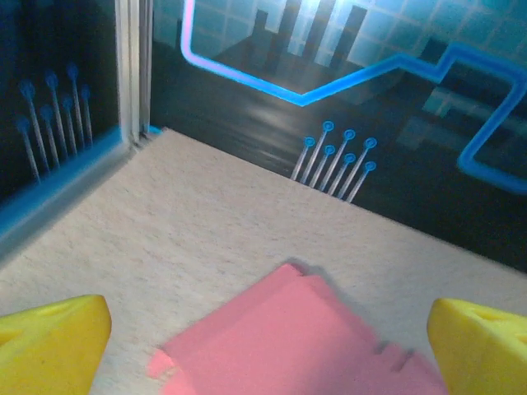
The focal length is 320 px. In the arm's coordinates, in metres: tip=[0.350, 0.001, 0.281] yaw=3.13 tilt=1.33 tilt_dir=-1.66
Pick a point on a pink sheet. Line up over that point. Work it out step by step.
Pink sheet: pixel (305, 341)
Going straight down, the gripper lands: below the picture
Offset right in the picture ≈ 0.127 m
Offset up in the picture ≈ 0.121 m
Picture right, in the arm's axes = (cos(yaw), sin(yaw)) = (cos(3.13), sin(3.13)) = (-1.000, 0.012)
Picture up, in the arm's axes = (-sin(yaw), cos(yaw)) = (-0.012, -1.000)
Move = offset right * picture right + offset up * picture up = 0.127 * (-1.000, 0.012) + 0.121 * (-0.012, -1.000) = (-0.128, -0.119) m
Target = tip + move = (0.350, 0.001) + (-0.128, -0.119) = (0.222, -0.118) m
Length of the move = sqrt((-0.128)^2 + (-0.119)^2) = 0.175 m
Lined up to begin with (within 0.02 m)? 0.175 >= 0.02, so no
